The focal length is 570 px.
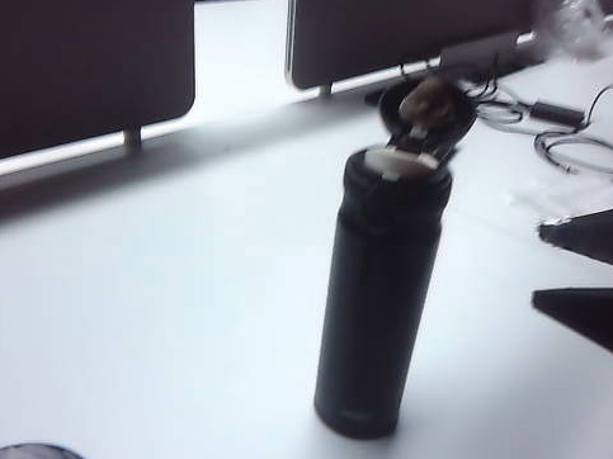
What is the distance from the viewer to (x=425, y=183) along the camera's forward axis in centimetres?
30.8

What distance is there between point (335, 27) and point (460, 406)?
747 millimetres

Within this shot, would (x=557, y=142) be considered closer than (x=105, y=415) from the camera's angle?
No

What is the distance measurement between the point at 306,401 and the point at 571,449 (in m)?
0.197

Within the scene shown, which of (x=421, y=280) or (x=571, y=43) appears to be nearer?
(x=421, y=280)

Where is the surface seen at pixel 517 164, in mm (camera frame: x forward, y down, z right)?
(873, -99, 319)

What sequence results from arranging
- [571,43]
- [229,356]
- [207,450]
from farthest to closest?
[571,43] → [229,356] → [207,450]

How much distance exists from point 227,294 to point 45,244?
20.0cm

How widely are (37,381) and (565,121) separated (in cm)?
97.6

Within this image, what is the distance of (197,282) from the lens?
551 millimetres

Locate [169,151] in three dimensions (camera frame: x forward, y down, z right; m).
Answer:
(0.802, -0.107, -0.188)

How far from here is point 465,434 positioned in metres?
0.416

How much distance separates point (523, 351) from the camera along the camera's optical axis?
50.2cm

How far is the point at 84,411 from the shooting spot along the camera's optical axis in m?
0.407

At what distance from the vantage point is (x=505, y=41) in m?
1.441

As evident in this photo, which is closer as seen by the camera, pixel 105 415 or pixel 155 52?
pixel 105 415

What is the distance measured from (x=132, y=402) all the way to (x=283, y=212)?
1.046 ft

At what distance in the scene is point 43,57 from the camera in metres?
0.660

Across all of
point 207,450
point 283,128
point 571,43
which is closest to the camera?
point 207,450

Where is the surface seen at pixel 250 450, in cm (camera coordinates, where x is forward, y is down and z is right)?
(38.9, 15.2, -3.8)

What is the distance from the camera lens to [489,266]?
0.617 meters

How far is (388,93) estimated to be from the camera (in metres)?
0.381

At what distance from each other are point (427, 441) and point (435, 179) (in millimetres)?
205
